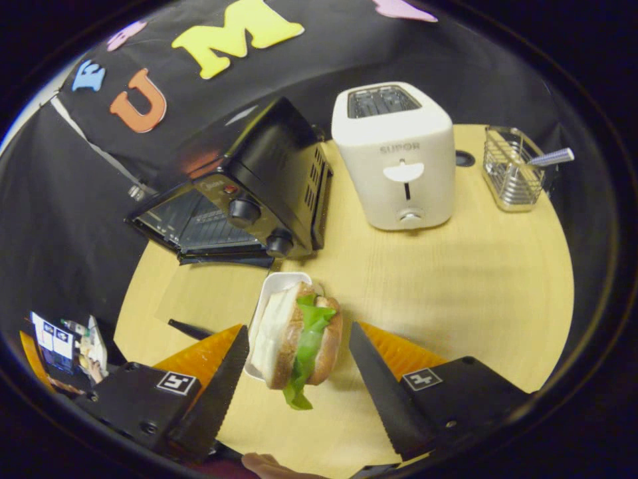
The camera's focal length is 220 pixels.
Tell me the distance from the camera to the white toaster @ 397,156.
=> 0.186 meters
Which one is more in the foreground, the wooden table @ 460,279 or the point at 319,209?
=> the wooden table @ 460,279
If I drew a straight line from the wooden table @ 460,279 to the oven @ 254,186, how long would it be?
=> 0.278 meters
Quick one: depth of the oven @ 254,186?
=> 0.196 meters
